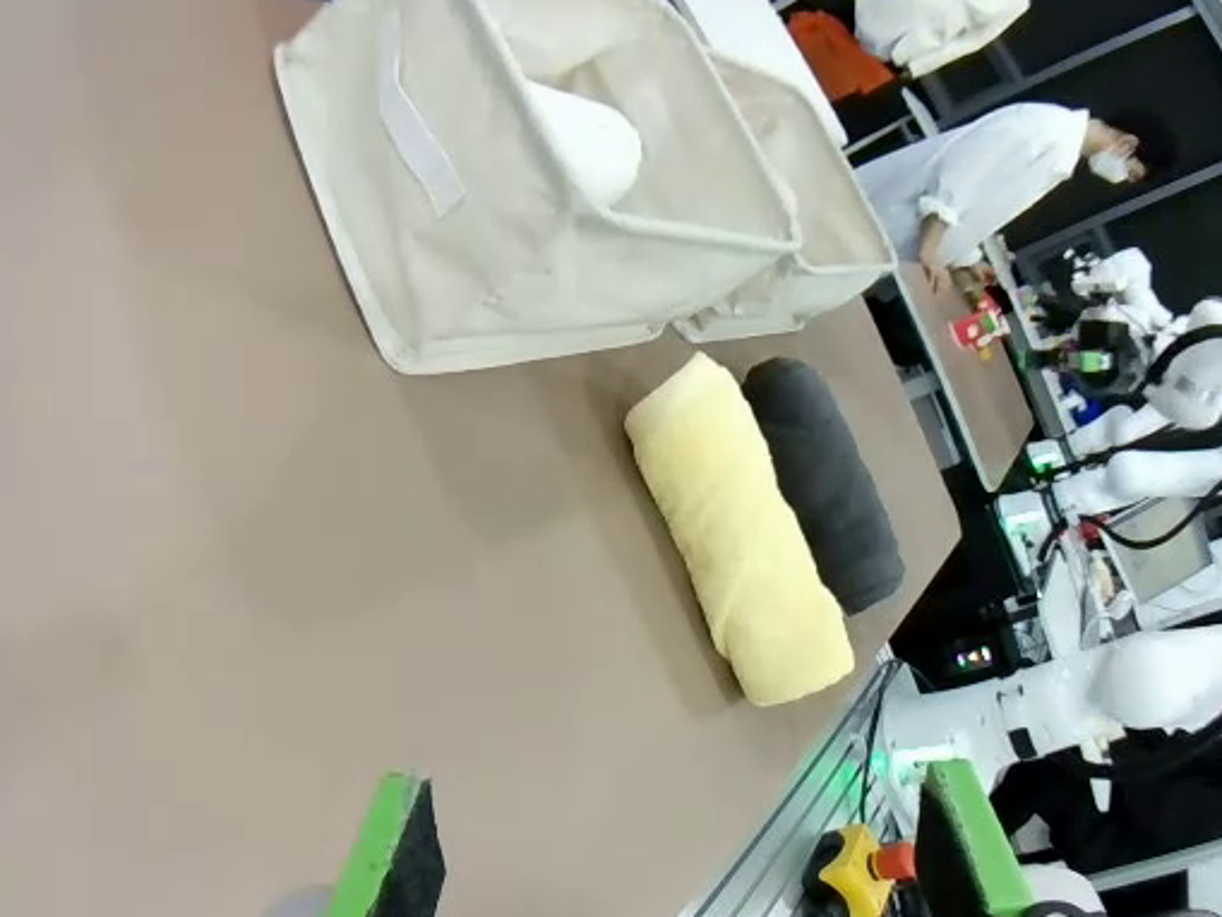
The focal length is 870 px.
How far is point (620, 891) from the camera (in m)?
0.420
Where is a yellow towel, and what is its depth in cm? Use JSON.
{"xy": [702, 452], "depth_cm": 52.8}
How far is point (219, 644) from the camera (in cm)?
29.5
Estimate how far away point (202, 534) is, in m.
0.304
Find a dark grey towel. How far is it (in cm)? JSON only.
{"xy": [819, 464], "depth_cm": 66.2}
